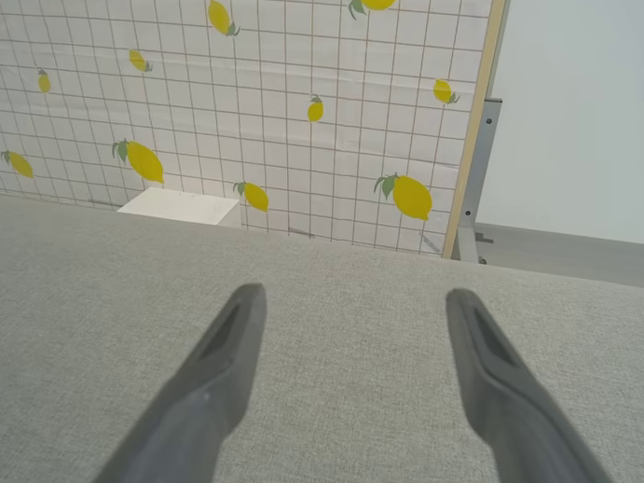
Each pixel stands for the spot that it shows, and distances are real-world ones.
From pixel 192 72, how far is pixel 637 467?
85.4cm

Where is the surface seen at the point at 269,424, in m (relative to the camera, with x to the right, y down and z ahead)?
(-0.029, 0.102, 0.251)

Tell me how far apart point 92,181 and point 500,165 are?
887 mm

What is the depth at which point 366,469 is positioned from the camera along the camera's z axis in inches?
9.22

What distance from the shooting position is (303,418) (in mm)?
257

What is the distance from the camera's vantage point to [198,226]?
44.9 centimetres

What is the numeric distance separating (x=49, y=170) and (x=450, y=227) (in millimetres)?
887

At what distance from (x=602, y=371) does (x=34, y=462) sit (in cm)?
34.6

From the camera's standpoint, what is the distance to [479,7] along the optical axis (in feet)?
2.255

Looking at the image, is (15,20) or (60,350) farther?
(15,20)

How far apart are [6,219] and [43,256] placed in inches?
3.96

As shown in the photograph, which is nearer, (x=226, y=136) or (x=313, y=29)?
(x=313, y=29)

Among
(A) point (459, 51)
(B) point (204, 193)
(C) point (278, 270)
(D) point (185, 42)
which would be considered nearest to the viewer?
(C) point (278, 270)

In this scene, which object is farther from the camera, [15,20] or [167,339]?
[15,20]

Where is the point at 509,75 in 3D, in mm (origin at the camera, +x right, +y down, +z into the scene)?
(357, -316, 868)

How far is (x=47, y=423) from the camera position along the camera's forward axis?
247mm

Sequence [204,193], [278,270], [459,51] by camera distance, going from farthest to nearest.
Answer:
[204,193], [459,51], [278,270]

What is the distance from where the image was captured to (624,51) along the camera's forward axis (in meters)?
0.800

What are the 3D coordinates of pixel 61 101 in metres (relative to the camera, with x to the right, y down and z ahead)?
(-0.529, -0.285, 0.949)

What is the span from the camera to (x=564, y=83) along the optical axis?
84.9cm

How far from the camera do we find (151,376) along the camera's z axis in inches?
10.91

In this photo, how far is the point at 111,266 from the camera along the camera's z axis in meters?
0.381

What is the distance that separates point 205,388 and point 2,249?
1.359 ft
